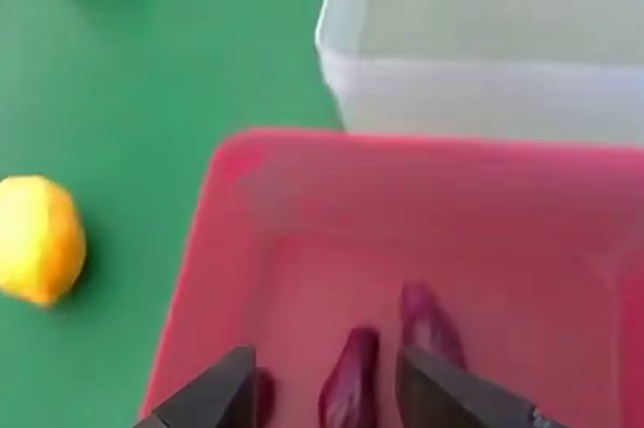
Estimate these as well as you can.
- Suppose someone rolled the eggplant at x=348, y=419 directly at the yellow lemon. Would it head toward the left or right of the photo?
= left
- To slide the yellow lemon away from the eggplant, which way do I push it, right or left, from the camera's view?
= left
